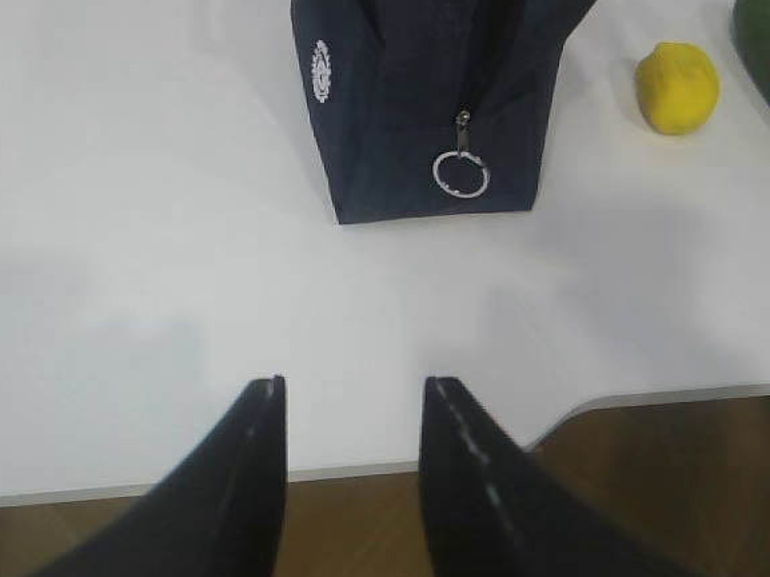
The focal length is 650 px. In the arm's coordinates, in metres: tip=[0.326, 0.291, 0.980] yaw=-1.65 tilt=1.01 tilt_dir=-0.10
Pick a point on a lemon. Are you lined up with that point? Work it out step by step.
Lemon: pixel (677, 79)
Spot straight below the gripper: below the picture
Offset right in the picture ≈ 0.216 m
Offset up in the picture ≈ 0.307 m
Picture right, in the arm's axes = (cos(yaw), sin(yaw)) = (cos(-1.65), sin(-1.65)) = (-0.079, -0.997)
Picture up, in the arm's axes = (-sin(yaw), cos(yaw)) = (0.997, -0.079)
Move = offset right × picture right + offset up × picture up = 0.216 × (-0.079, -0.997) + 0.307 × (0.997, -0.079) = (0.289, -0.240) m
Target = tip + move = (0.326, 0.291) + (0.289, -0.240) = (0.615, 0.051) m
Length of the move = √(0.289² + (-0.240)²) = 0.376 m
Lined up (within 0.02 m)? 0.376 ≥ 0.02, so no
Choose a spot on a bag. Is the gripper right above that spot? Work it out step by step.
Bag: pixel (430, 52)
Spot straight below the gripper: below the picture
Offset right in the picture ≈ 0.038 m
Offset up in the picture ≈ 0.216 m
Picture right, in the arm's axes = (cos(yaw), sin(yaw)) = (cos(-1.65), sin(-1.65)) = (-0.079, -0.997)
Picture up, in the arm's axes = (-sin(yaw), cos(yaw)) = (0.997, -0.079)
Move = offset right × picture right + offset up × picture up = 0.038 × (-0.079, -0.997) + 0.216 × (0.997, -0.079) = (0.212, -0.055) m
Target = tip + move = (0.326, 0.291) + (0.212, -0.055) = (0.538, 0.236) m
Length of the move = √(0.212² + (-0.055)²) = 0.219 m
Lined up (within 0.02 m)? 0.219 ≥ 0.02, so no
